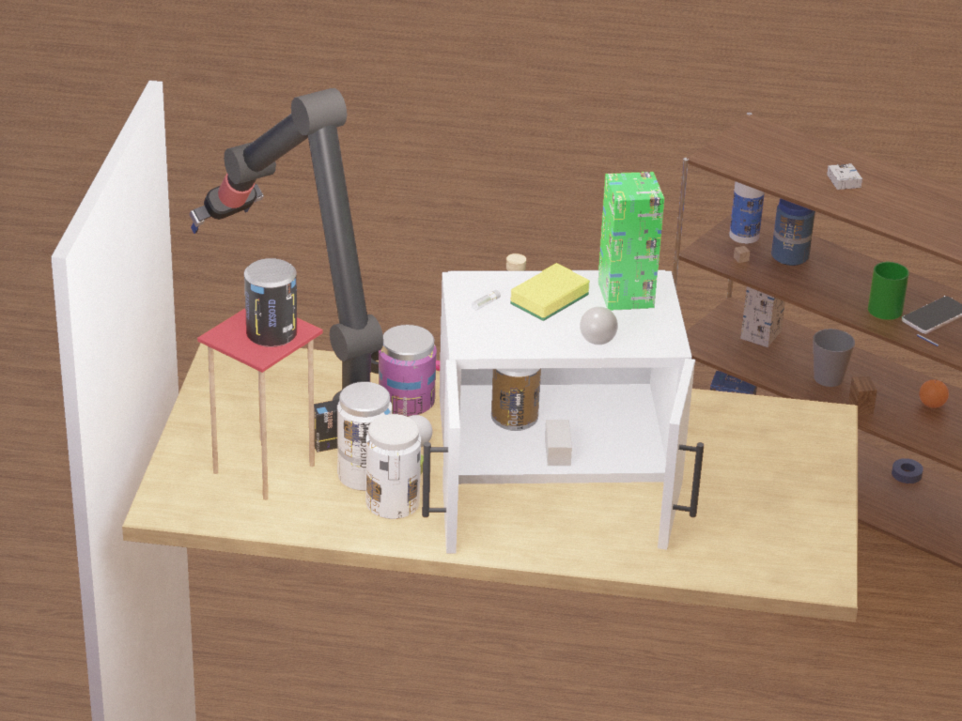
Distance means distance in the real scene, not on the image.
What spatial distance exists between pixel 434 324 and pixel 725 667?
133.8cm

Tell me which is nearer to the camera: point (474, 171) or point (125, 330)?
point (125, 330)

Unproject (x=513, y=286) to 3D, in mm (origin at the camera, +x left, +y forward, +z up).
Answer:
(-49, 3481, 112)

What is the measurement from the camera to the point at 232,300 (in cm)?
554.9

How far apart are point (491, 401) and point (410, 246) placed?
2282mm

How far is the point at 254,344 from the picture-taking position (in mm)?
3298

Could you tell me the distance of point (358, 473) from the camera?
3.399 meters

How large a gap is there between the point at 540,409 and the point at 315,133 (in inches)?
22.55

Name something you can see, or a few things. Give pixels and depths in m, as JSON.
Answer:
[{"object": "box", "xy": [630, 240], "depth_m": 3.368}, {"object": "sponge", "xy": [550, 292], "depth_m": 3.419}]

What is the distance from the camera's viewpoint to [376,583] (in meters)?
4.690

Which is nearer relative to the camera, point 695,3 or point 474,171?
point 474,171

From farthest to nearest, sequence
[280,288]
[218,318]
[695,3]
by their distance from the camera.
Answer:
1. [695,3]
2. [218,318]
3. [280,288]

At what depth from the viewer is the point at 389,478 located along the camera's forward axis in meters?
3.320

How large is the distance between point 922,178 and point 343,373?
5.513ft

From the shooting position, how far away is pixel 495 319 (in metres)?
3.404

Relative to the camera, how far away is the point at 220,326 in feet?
10.936

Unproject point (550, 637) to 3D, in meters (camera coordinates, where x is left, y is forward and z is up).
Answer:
(-0.138, 4.568, -0.555)

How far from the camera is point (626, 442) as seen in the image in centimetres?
351.7
